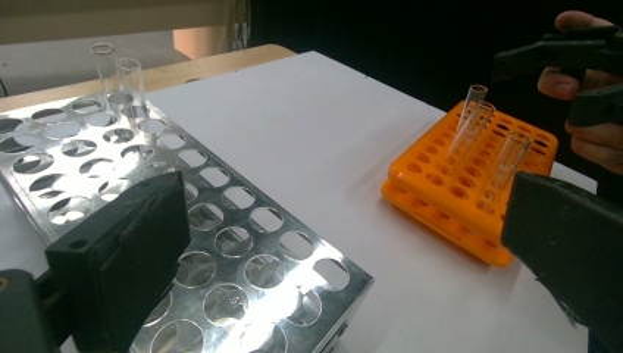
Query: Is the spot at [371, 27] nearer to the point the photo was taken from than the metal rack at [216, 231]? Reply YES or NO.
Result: NO
